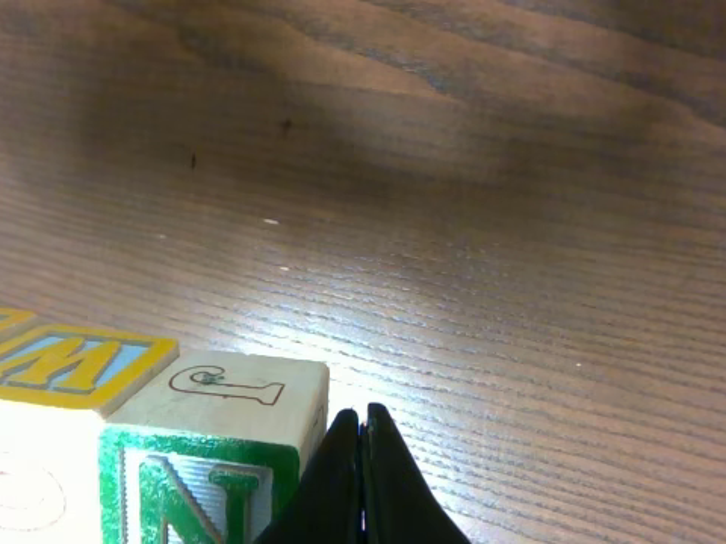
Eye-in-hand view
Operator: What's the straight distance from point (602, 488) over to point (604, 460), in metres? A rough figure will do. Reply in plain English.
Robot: Between point (602, 488) and point (604, 460), the distance is 0.01 m.
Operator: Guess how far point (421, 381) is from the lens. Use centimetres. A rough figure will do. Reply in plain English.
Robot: The camera is separated from point (421, 381) by 17 cm.
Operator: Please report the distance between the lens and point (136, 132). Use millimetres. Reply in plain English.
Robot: The depth of point (136, 132) is 184 mm.
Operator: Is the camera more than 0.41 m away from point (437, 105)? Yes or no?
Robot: No.
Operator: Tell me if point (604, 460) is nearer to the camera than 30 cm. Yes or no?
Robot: Yes.
